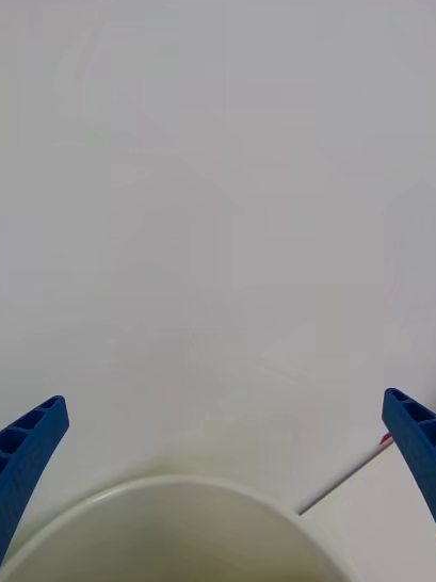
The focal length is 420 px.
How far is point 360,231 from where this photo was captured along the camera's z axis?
1.126 feet

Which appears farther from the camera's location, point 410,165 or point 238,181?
point 410,165

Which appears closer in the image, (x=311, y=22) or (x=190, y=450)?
(x=311, y=22)

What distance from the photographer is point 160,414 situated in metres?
0.286

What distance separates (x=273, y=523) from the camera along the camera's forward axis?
26.7cm

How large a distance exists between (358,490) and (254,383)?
30.6 centimetres

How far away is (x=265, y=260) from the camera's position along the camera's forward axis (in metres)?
0.290

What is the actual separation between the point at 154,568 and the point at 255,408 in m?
0.134

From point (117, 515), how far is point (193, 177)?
21.9 centimetres

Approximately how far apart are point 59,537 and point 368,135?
338 millimetres

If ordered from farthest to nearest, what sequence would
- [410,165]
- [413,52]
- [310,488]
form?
[310,488] > [410,165] > [413,52]

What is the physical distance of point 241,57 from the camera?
22.7cm

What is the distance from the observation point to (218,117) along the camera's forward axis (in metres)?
0.228

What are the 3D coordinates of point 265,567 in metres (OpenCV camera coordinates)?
(0.032, 0.181, 0.274)

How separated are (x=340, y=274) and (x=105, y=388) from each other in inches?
8.20

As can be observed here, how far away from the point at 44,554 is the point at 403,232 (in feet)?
1.196

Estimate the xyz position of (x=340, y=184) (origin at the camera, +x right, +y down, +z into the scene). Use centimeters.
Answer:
(9.1, -7.9, 30.9)

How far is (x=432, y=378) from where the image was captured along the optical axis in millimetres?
548

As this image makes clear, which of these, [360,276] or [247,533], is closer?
[247,533]

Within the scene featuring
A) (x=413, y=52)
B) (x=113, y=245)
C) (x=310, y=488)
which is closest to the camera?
(x=113, y=245)

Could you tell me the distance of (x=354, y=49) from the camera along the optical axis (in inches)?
10.76

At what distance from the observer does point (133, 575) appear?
291mm

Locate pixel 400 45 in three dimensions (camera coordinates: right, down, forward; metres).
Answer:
(0.131, -0.177, 0.293)
